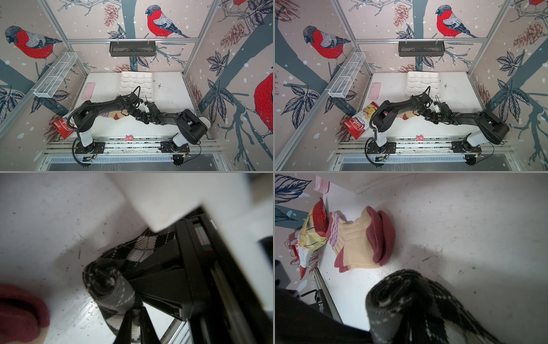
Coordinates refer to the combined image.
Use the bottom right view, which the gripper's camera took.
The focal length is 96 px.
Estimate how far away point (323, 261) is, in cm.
40.0
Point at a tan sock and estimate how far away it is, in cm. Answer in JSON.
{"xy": [357, 242], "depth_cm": 17.0}
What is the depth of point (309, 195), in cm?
46.0
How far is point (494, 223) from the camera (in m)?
0.061
